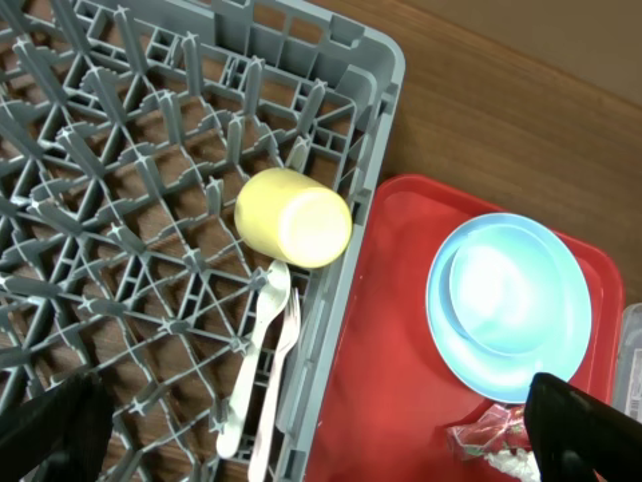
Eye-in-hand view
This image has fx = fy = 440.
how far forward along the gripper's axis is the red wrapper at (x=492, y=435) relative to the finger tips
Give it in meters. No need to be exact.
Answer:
Around 0.22 meters.
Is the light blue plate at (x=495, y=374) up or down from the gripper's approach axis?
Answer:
Down.
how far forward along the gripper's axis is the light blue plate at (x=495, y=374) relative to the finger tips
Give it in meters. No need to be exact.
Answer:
Around 0.25 meters.
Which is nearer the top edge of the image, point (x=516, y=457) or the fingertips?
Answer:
The fingertips.
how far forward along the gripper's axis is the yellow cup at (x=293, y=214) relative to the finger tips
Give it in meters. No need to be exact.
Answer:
Around 0.20 meters.
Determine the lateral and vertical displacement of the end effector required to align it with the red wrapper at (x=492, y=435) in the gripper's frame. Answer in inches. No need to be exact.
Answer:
Right: 7 inches, down: 11 inches.
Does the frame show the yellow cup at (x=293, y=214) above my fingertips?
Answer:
Yes.
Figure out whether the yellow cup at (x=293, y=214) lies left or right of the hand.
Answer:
Left.
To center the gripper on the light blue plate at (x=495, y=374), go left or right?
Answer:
Right.
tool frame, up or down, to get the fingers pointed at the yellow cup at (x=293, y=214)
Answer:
Down.
